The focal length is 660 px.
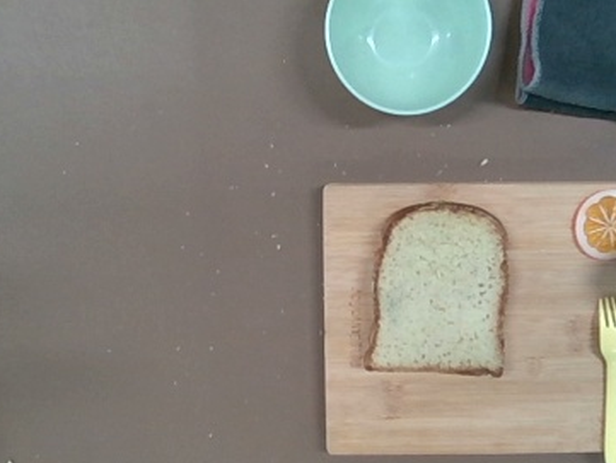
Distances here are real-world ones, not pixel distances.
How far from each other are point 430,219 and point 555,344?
0.159 meters

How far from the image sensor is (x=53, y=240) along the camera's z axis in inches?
22.52

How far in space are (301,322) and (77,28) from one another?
303mm

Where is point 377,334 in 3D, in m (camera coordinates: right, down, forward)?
(0.058, 0.085, 0.546)

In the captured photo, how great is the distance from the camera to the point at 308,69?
537 mm

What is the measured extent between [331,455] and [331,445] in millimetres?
21

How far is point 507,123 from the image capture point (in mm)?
537

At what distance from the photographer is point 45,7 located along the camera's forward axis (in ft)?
1.771

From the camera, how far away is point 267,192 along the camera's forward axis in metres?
0.556

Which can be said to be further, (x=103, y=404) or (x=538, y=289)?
(x=103, y=404)

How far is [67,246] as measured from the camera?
57.2 centimetres

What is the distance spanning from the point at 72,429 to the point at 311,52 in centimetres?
39.5

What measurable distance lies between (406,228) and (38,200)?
1.018 ft

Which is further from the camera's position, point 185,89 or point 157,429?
point 157,429

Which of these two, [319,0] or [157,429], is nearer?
[319,0]

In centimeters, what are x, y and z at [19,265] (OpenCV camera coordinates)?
(-24.8, 3.0, 57.7)

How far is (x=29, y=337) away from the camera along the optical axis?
23.16 inches

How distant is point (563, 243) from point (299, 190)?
0.733ft

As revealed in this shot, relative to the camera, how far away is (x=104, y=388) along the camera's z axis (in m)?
0.593

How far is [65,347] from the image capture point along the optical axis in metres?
0.588

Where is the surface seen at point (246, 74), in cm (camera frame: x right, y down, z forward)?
(-4.9, -12.7, 54.0)
